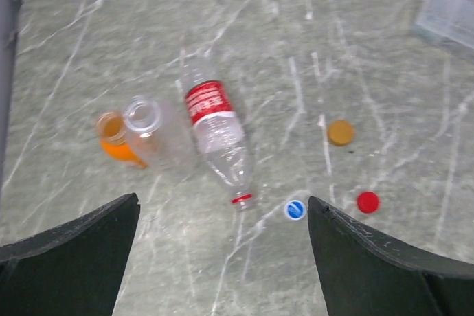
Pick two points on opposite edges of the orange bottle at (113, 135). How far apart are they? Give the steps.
True span ≈ 6.8 cm
Opposite edges: (103, 114), (127, 162)
Span in the image = sqrt((127 - 103)^2 + (162 - 114)^2) = 54 px
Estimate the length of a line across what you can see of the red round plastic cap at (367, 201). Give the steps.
True span ≈ 3.3 cm
Opposite edges: (357, 205), (378, 199)
Span in the image = sqrt((378 - 357)^2 + (205 - 199)^2) = 22 px
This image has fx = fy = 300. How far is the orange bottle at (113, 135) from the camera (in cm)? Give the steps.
Depth = focal length * true span / span in the image = 300 * 6.8 / 54 = 37.8 cm
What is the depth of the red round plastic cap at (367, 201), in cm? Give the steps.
Depth = focal length * true span / span in the image = 300 * 3.3 / 22 = 45.0 cm
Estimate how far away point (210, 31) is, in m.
0.505
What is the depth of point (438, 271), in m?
0.064
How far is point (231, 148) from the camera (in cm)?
41.7
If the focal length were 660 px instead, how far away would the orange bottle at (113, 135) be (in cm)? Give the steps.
Depth = focal length * true span / span in the image = 660 * 6.8 / 54 = 83.1 cm
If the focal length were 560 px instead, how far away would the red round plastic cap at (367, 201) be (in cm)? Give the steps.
Depth = focal length * true span / span in the image = 560 * 3.3 / 22 = 84.0 cm
